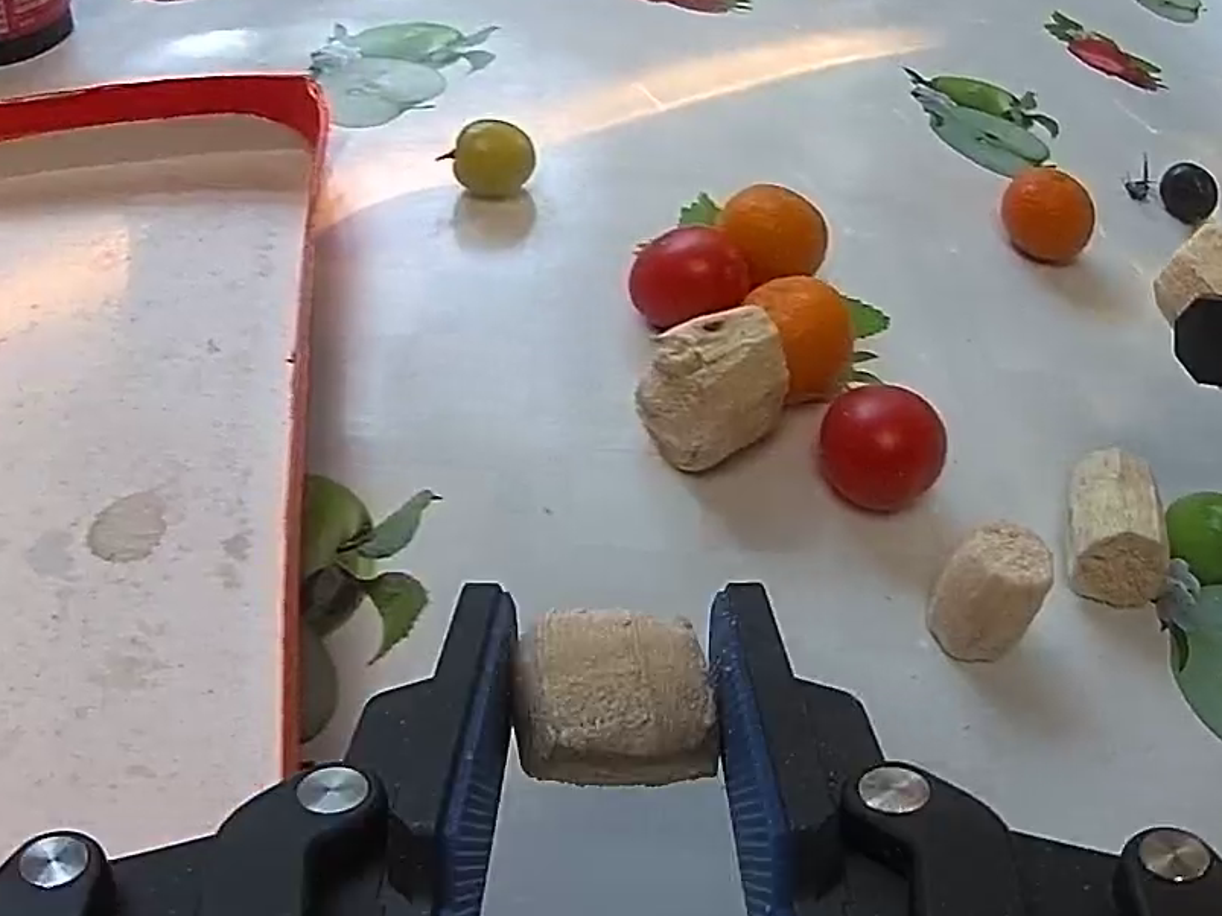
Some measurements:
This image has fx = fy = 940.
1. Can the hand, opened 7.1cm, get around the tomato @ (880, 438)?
Yes
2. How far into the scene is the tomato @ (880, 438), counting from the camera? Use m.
0.221m
